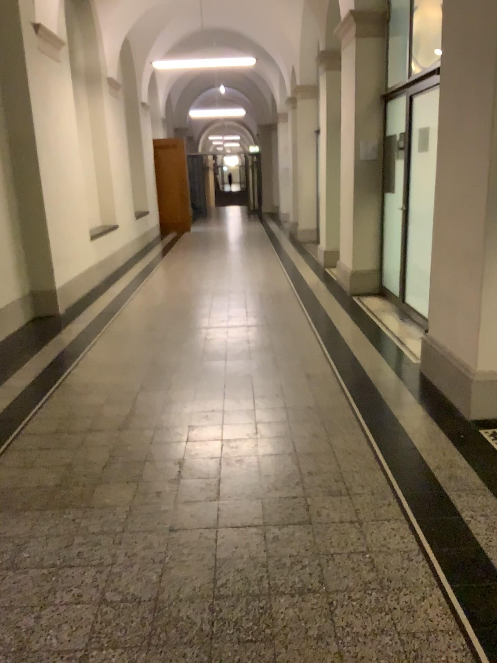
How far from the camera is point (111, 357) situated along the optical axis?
15.2ft

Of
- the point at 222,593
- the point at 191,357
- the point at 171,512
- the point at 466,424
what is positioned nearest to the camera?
the point at 222,593

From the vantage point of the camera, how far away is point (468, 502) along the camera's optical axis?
96.1 inches

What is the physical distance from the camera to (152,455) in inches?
117

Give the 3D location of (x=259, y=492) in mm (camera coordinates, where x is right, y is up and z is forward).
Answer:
(44, -766, 2613)

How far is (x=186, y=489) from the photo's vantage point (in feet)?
8.71

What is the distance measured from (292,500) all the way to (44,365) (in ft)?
8.82

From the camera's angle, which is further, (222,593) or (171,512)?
(171,512)

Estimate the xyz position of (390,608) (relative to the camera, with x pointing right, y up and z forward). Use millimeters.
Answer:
(483, -953, 1893)

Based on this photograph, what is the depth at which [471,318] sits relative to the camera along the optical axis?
332cm

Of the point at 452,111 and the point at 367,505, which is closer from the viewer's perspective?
the point at 367,505

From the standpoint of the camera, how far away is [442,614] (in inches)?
73.2

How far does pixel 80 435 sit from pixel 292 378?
1.54m

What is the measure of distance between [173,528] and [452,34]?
2927 mm

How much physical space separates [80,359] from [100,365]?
267 mm

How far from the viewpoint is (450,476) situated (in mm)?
2656

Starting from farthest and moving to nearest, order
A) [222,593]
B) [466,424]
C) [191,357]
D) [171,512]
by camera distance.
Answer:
[191,357]
[466,424]
[171,512]
[222,593]

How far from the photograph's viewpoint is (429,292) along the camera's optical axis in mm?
3623

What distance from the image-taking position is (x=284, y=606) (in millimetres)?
1919

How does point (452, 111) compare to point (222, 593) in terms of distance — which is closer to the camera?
point (222, 593)

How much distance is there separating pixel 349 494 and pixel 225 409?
3.88 feet

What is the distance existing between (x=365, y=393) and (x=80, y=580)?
221cm

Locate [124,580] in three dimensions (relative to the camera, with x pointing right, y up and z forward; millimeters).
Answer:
(-470, -939, 2078)
